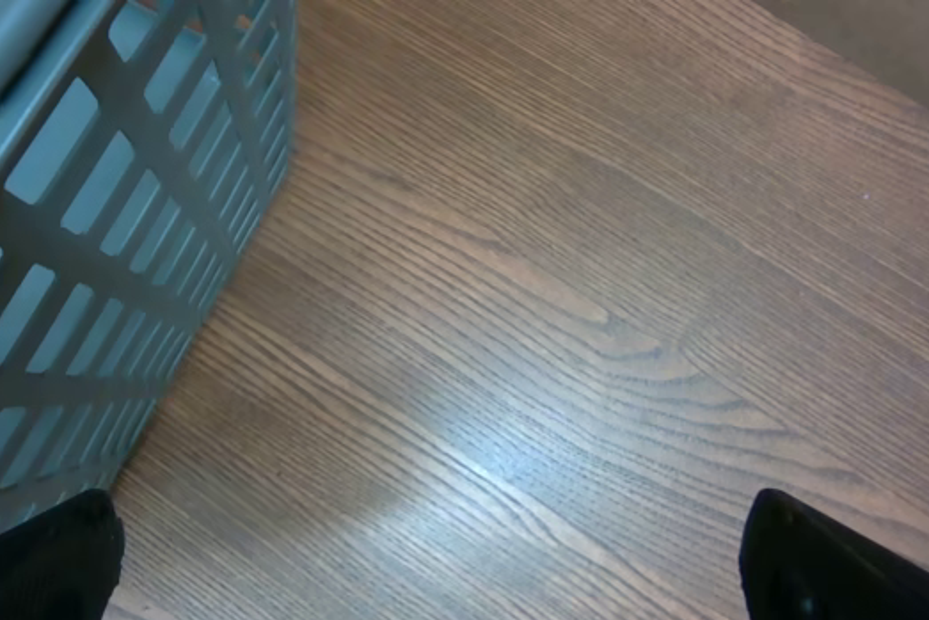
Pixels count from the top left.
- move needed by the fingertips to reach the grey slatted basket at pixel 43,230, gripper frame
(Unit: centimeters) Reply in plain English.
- To get to the grey slatted basket at pixel 43,230: 7.1 centimeters to the left, 3.8 centimeters up and 3.9 centimeters forward.
